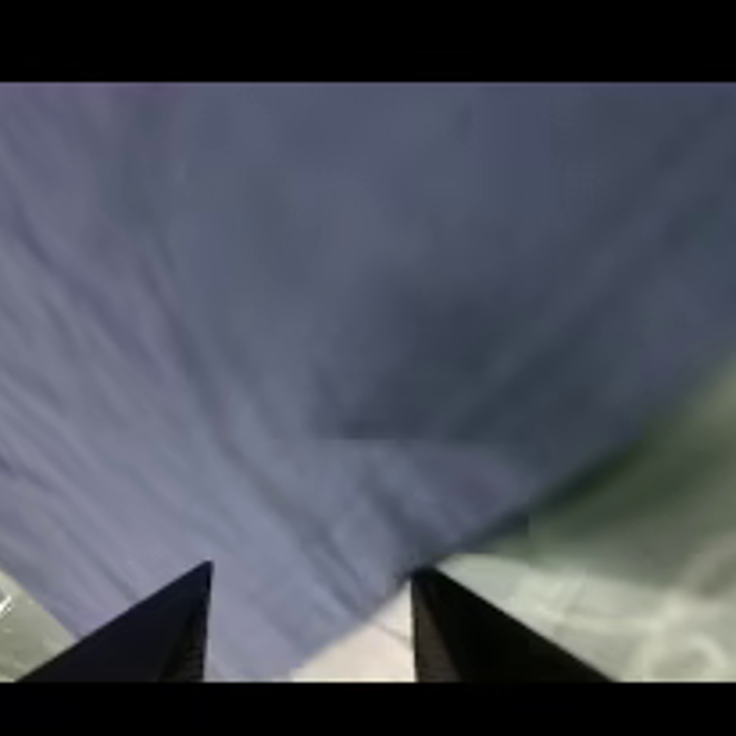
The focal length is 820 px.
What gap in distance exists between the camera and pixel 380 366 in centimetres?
15.8

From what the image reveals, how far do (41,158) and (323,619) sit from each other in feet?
0.456

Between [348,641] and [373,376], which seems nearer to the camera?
[373,376]

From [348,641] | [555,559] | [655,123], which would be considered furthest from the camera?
[348,641]

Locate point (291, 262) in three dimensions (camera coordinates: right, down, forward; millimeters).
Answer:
(-15, -20, 155)

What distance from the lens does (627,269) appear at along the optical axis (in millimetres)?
119

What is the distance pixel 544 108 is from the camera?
0.115 metres

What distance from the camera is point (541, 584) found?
166 mm

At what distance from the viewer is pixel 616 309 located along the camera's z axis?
12.3 cm

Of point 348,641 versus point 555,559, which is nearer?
point 555,559

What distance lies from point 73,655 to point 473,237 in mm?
95

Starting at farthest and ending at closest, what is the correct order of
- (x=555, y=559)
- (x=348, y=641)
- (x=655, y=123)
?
(x=348, y=641)
(x=555, y=559)
(x=655, y=123)

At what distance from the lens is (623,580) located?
152 mm

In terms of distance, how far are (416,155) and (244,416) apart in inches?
3.38

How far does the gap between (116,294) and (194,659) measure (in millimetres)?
88

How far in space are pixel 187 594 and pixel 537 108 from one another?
0.113m

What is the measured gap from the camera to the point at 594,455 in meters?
0.141

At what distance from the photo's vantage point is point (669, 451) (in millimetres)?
132

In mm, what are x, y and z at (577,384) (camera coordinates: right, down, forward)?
(33, 3, 135)

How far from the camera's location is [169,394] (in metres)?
0.207

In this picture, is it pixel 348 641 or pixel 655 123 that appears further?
pixel 348 641

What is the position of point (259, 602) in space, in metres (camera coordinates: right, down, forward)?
(-0.033, 0.070, 0.241)

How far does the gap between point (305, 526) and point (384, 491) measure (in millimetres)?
35
